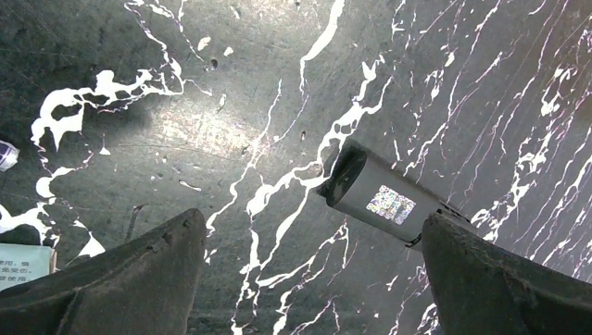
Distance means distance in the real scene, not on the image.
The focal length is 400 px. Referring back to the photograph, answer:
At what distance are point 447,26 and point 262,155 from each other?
0.134m

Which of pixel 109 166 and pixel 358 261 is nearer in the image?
pixel 109 166

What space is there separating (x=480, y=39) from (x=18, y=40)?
244 millimetres

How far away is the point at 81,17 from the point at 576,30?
0.327 m

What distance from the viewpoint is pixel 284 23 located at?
0.191 m

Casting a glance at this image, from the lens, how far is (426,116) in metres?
0.260

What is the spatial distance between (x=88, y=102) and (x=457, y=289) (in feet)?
0.512

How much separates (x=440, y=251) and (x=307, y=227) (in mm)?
140

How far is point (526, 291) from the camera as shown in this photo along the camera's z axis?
0.239ft

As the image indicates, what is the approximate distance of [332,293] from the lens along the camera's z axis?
29.9 cm

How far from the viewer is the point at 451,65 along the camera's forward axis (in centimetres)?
25.0

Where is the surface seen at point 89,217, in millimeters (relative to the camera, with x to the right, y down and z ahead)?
(-96, 23, 192)

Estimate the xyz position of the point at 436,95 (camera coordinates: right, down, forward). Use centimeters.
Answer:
(9.2, -4.7, 25.6)

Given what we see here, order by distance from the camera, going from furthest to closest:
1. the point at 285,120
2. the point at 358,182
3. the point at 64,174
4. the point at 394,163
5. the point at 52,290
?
the point at 394,163 → the point at 358,182 → the point at 285,120 → the point at 64,174 → the point at 52,290

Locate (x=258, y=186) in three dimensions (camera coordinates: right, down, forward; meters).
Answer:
(-0.020, 0.011, 0.226)

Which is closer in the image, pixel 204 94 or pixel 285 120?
pixel 204 94

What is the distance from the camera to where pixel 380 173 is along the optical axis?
0.243 m

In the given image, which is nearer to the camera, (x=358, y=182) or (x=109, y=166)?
(x=109, y=166)

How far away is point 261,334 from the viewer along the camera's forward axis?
0.283 metres

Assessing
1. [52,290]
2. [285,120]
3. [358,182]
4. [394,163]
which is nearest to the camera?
[52,290]

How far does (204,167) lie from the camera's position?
20.6 cm

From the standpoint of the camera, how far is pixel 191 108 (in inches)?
7.46

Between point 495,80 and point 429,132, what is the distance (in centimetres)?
6.3
